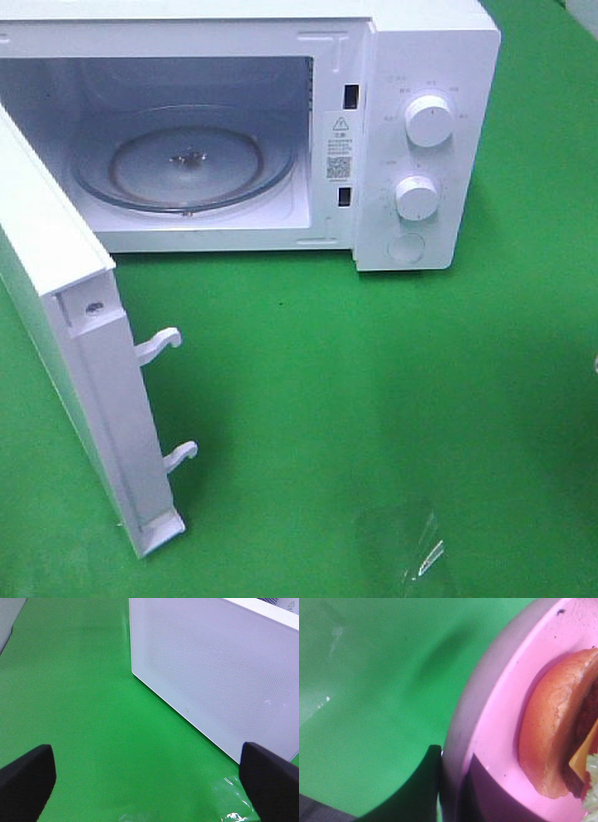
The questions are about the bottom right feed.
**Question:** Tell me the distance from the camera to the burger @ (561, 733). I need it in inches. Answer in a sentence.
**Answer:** The burger @ (561, 733) lies at roughly 5.6 inches from the camera.

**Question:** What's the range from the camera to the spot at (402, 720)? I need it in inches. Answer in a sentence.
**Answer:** The distance between the lens and the spot at (402, 720) is 8.6 inches.

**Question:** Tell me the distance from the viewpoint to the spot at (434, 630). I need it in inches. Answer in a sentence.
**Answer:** The camera sees the spot at (434, 630) at a depth of 8.3 inches.

